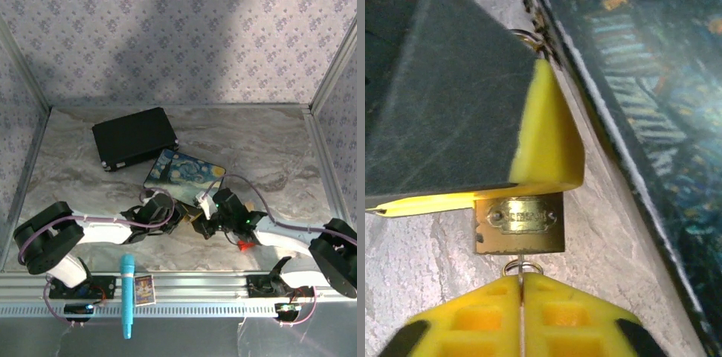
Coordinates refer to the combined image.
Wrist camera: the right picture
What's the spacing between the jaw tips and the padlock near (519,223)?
approximately 28mm
